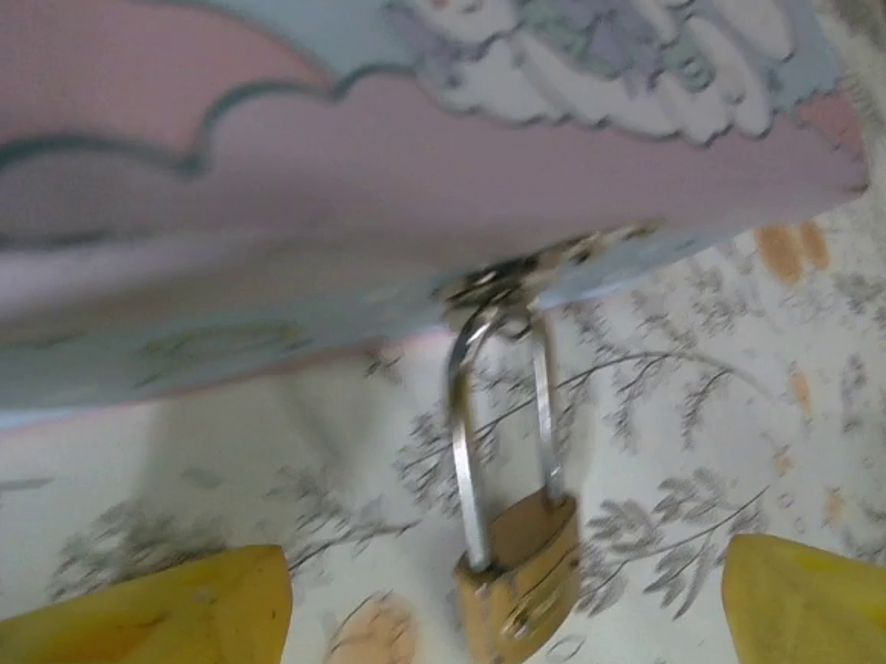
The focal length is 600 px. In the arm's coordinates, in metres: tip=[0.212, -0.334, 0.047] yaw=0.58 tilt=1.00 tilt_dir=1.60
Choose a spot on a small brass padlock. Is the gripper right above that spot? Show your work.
Small brass padlock: pixel (521, 572)
Spot straight below the gripper: (449, 570)
Offset right in the image ≈ 0.012 m
Offset up in the image ≈ 0.000 m
Image right, in the arm's axes = (cos(yaw), sin(yaw)) = (cos(0.58), sin(0.58)) = (0.836, 0.548)
Image up, in the arm's axes = (-sin(yaw), cos(yaw)) = (-0.548, 0.836)
Move = offset right × image right + offset up × image up = 0.012 × (0.836, 0.548) + 0.000 × (-0.548, 0.836) = (0.010, 0.007) m
New position = tip + move = (0.212, -0.334) + (0.010, 0.007) = (0.222, -0.327) m
Distance to move = √(0.010² + 0.007²) = 0.012 m
Lined up (within 0.02 m)? 0.012 < 0.02, so yes
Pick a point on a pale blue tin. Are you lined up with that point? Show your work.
Pale blue tin: pixel (384, 167)
Spot straight below the gripper: (449, 570)
Offset right in the image ≈ -0.047 m
Offset up in the image ≈ 0.029 m
Image right, in the arm's axes = (cos(yaw), sin(yaw)) = (cos(0.58), sin(0.58)) = (0.836, 0.548)
Image up, in the arm's axes = (-sin(yaw), cos(yaw)) = (-0.548, 0.836)
Move = offset right × image right + offset up × image up = -0.047 × (0.836, 0.548) + 0.029 × (-0.548, 0.836) = (-0.055, -0.002) m
New position = tip + move = (0.212, -0.334) + (-0.055, -0.002) = (0.157, -0.336) m
Distance to move = √((-0.055)² + (-0.002)²) = 0.055 m
Lined up (within 0.02 m)? 0.055 ≥ 0.02, so no
